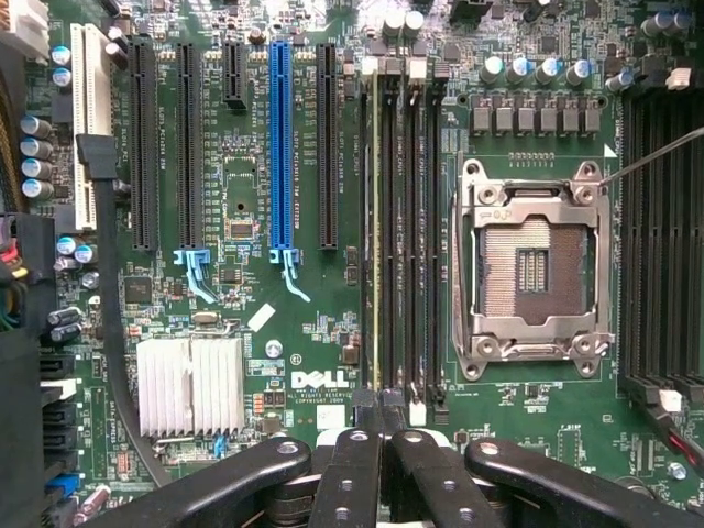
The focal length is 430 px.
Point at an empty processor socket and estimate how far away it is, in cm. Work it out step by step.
Position in the image: (529, 270)
Edges: (529, 180), (532, 360)
Apparent size = √((532 − 529)² + (360 − 180)²) = 180 px
Actual size ≈ 8.4 cm
Distance = focal length × actual size ÷ apparent size = 430 × 8.4 ÷ 180 = 20.1 cm
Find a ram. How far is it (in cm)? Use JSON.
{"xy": [376, 219], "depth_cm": 19.9}
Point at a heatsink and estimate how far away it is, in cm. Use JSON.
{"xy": [189, 384], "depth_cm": 19.3}
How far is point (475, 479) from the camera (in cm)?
9.6
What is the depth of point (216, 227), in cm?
19.9
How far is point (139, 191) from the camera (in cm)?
19.0
